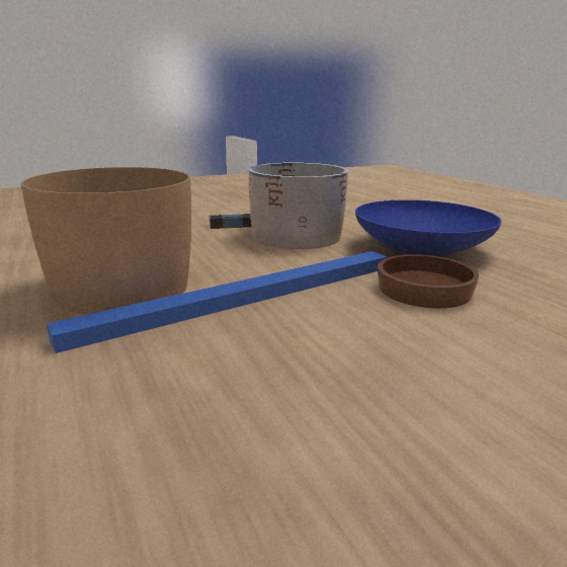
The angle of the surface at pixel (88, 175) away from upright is 0°.
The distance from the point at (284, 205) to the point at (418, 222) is 166 millimeters.
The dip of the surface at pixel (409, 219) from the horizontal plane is 38°.
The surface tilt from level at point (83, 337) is 90°.
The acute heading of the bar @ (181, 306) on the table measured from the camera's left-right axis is 34°.
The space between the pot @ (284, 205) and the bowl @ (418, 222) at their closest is 13 millimeters.
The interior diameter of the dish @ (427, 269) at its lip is 71 millimeters.
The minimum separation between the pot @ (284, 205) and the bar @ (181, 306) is 63 millimeters.
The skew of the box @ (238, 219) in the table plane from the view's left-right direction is 13°.
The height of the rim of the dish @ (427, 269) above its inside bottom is 13 millimeters.
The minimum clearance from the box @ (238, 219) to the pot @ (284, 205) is 12 millimeters.
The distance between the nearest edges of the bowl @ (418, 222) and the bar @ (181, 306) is 17 millimeters.
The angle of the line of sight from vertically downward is 69°.
